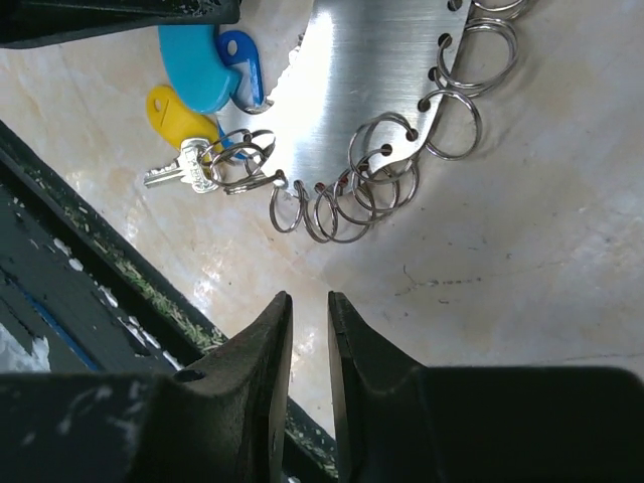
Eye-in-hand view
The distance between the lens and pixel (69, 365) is 0.271 m.
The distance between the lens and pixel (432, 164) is 0.133 m.
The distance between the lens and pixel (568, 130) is 0.113 m.
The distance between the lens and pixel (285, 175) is 0.154 m.
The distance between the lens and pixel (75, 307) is 0.256 m.
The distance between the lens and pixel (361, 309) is 0.161 m.
